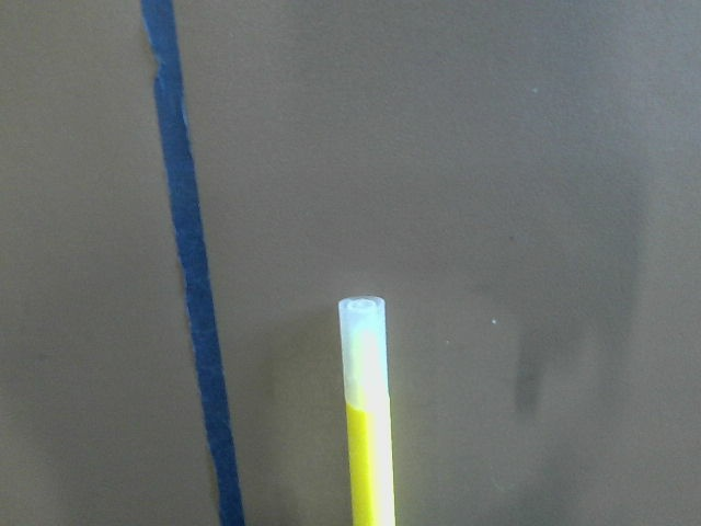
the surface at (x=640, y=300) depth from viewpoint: 17.4 centimetres
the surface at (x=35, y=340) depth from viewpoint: 18.6 centimetres
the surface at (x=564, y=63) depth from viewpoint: 15.7 centimetres
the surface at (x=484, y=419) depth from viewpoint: 18.6 centimetres
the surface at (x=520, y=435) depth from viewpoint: 18.7 centimetres
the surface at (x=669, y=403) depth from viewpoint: 18.2 centimetres
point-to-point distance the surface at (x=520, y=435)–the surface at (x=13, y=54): 21.7 centimetres
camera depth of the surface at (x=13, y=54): 16.2 centimetres
